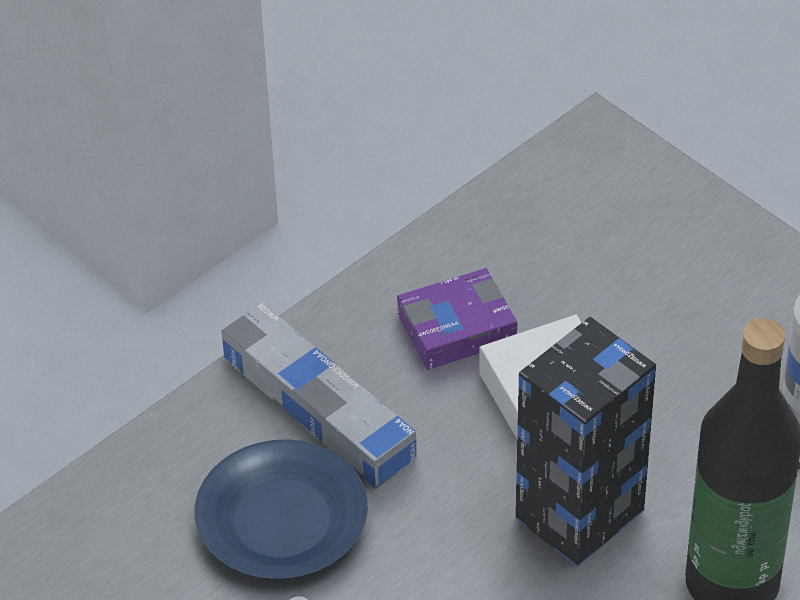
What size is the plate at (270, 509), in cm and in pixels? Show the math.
Actual size ≈ 14.1 cm
Edge pixels: (194, 515), (367, 502)
Size in the image = √((367 - 194)² + (515 - 502)²) = 173 px
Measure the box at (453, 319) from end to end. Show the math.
Actual size ≈ 8.8 cm
Edge pixels: (408, 334), (505, 303)
Size in the image = √((505 - 408)² + (334 - 303)²) = 102 px
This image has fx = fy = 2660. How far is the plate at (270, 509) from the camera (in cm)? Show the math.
Distance = focal length · actual size / size in the image = 2660 · 14.1 / 173 = 216.8 cm
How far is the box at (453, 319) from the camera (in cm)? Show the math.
Distance = focal length · actual size / size in the image = 2660 · 8.8 / 102 = 229.5 cm
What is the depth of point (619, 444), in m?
2.069
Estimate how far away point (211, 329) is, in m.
3.545
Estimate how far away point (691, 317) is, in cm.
231.4
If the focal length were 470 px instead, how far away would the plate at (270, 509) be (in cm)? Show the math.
Distance = focal length · actual size / size in the image = 470 · 14.1 / 173 = 38.3 cm
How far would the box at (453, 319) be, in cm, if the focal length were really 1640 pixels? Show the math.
Distance = focal length · actual size / size in the image = 1640 · 8.8 / 102 = 141.5 cm
